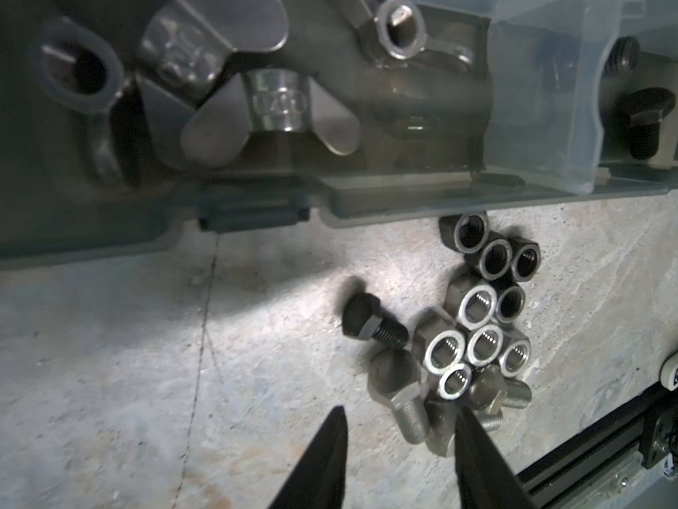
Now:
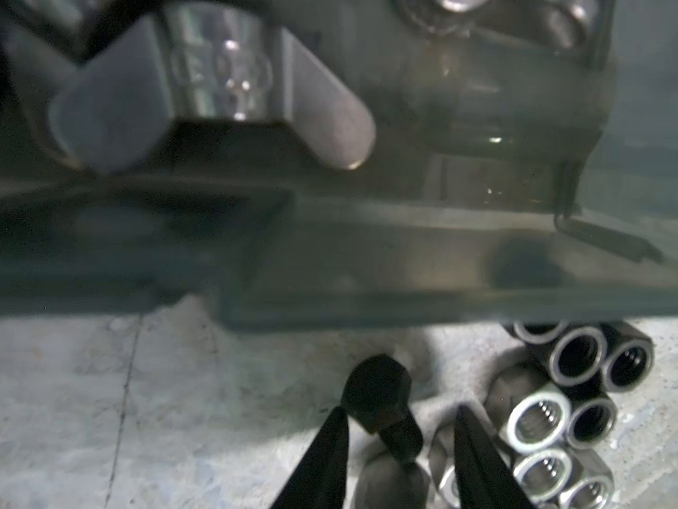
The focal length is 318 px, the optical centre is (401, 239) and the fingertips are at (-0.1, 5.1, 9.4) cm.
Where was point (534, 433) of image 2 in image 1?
[477, 317]
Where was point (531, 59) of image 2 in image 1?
[444, 77]
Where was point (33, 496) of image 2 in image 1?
[138, 422]
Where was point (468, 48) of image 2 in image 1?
[407, 74]
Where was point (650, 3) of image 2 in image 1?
[505, 40]
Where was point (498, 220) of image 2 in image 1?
[438, 178]
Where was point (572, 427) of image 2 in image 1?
[500, 308]
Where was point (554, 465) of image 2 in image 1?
[492, 335]
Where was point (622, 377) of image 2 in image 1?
[525, 271]
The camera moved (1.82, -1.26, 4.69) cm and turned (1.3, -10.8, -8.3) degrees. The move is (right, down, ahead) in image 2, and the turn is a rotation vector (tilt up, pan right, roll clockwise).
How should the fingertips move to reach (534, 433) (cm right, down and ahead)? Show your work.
Match in image 1: (477, 317)
Lens distortion: small
Corrected for the turn = (477, 317) rotated by (-1.3, 10.8, 8.3) degrees = (531, 345)
Parallax in y = 345 - 433 = -88 px
Pixels from centre = 345 - 239 = 106 px
Depth = (focal length * move down - pixels from centre * move ahead) / parallax = (318 * (-1.26) - 106 * 4.69) / (-88) = (-400.68 - 497.14) / (-88) = -897.82 / (-88) = 10.2 cm
Right of the camera ≈ 4.3 cm
Down from the camera ≈ 5.8 cm
Offset = (right, down, depth) - fingertips = (4.3, 5.8, 10.2) - (-0.1, 5.1, 9.4) = (4.4, 0.7, 0.8) cm
Between the fingers? maybe
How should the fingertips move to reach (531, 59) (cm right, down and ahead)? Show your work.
Match in image 1: (444, 77)
Lens distortion: small, but non-square pixels can throw off triangulation
Estimated depth ≈ 7.9 cm
Right of the camera ≈ 3.2 cm
Down from the camera ≈ -4.2 cm
Offset = (right, down, depth) - fingertips = (3.2, -4.2, 7.9) - (-0.1, 5.1, 9.4) = (3.3, -9.3, -1.5) cm
Between the fingers? no
